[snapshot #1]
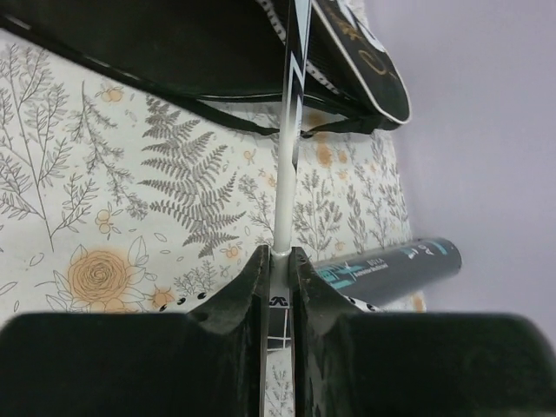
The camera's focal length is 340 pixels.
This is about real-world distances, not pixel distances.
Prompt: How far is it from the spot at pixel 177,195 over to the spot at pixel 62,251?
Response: The distance is about 102 mm.

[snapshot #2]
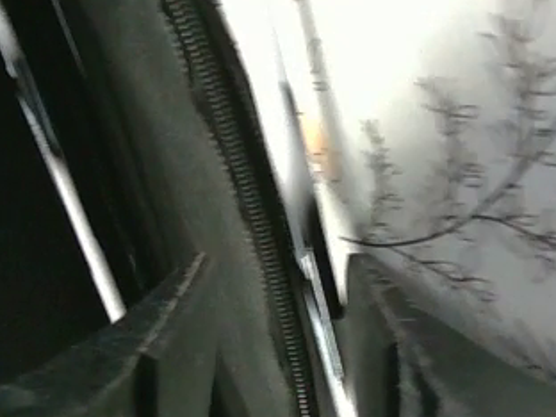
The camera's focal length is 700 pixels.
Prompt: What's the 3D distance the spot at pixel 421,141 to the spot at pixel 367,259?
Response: Just about 44 mm.

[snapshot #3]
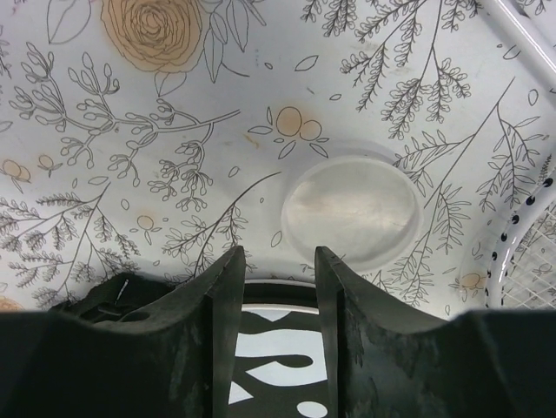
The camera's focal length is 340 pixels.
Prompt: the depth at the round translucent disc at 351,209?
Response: I'd say 165 mm.

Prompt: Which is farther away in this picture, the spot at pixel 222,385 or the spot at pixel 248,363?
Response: The spot at pixel 248,363 is the farther one.

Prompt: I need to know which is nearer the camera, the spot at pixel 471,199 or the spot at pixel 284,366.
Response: Pretty sure it's the spot at pixel 471,199.

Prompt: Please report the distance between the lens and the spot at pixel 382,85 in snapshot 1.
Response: Somewhere near 388 mm.

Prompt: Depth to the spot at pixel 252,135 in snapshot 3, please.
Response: Roughly 150 mm from the viewpoint.

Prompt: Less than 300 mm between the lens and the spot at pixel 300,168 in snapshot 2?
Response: yes

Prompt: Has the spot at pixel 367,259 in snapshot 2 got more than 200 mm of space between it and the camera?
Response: no

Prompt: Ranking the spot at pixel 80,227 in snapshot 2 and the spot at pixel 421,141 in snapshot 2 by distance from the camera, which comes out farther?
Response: The more distant is the spot at pixel 80,227 in snapshot 2.

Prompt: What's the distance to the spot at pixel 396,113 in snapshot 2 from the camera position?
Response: Looks like 110 mm.

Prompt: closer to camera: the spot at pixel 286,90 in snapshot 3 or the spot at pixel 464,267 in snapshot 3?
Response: The spot at pixel 286,90 in snapshot 3, I think.

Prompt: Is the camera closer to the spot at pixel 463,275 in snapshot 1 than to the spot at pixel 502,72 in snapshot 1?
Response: no

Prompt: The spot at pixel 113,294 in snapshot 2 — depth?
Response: Maybe 276 mm.

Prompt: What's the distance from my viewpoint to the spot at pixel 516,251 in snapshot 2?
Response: Estimated at 97 mm.

